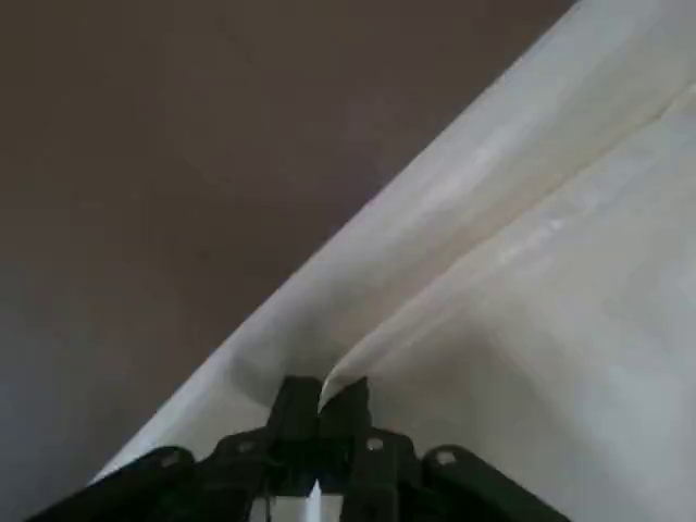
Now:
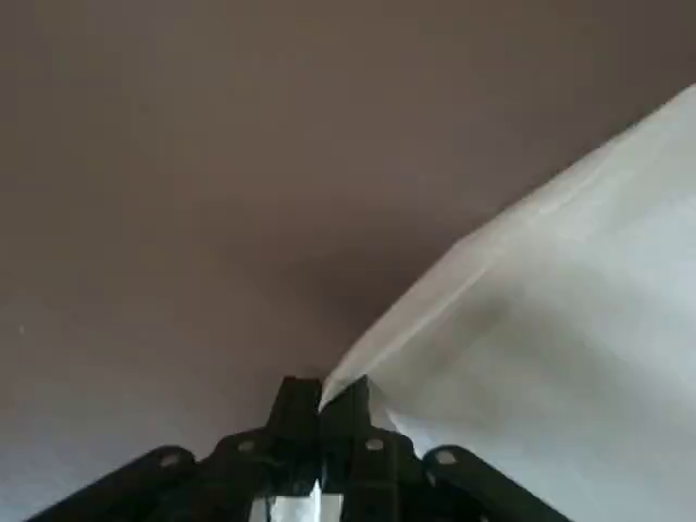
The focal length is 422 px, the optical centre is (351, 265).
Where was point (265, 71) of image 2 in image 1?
out of view
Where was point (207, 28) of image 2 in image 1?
out of view
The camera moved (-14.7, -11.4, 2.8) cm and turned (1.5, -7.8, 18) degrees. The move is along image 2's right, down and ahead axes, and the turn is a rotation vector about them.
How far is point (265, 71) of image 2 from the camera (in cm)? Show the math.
Match in image 1: out of view, so can't triangulate
Depth by eye ≈ 18.8 cm
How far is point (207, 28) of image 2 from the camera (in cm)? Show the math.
Match in image 1: out of view, so can't triangulate
Depth by eye ≈ 19.3 cm
